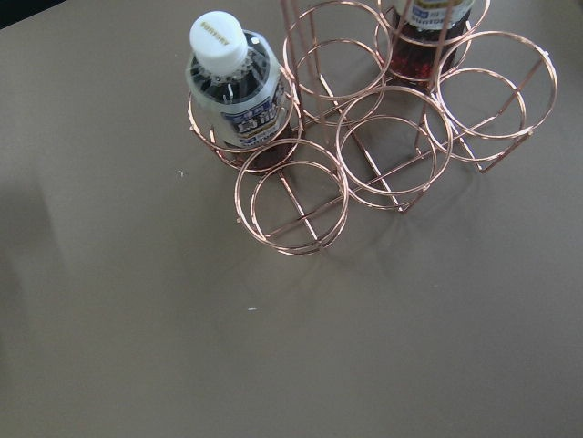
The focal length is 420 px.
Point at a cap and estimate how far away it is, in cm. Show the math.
Position in the image: (217, 36)
Endpoints: (194, 53), (243, 33)
Apparent size = √((243 − 194)² + (53 − 33)²) = 53 px
Real size ≈ 3.0 cm
Depth = focal length × real size / apparent size = 420 × 3.0 / 53 = 23.8 cm
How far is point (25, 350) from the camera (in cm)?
44.6
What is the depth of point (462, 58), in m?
0.42
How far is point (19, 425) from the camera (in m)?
0.43
